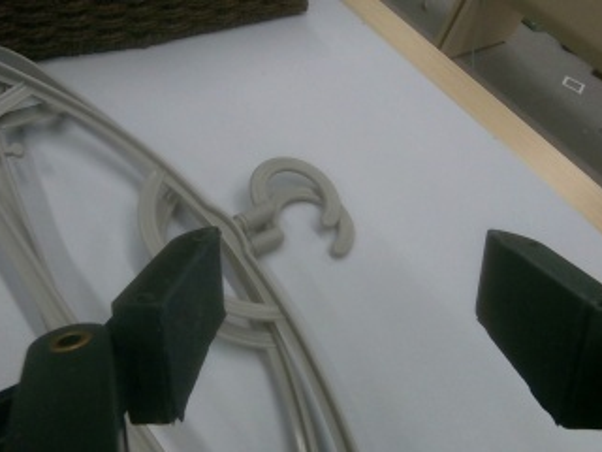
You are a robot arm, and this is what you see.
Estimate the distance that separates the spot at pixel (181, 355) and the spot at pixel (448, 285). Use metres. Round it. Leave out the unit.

0.24

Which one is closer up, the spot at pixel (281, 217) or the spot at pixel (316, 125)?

spot at pixel (281, 217)

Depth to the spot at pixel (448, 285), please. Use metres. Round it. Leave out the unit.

0.28

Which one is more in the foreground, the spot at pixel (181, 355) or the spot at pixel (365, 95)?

spot at pixel (181, 355)

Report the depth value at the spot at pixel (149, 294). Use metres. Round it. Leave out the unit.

0.07

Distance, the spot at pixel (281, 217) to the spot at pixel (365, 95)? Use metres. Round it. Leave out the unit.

0.17

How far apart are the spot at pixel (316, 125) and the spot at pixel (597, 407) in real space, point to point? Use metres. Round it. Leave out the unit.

0.30

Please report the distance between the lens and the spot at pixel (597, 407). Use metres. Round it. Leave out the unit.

0.07

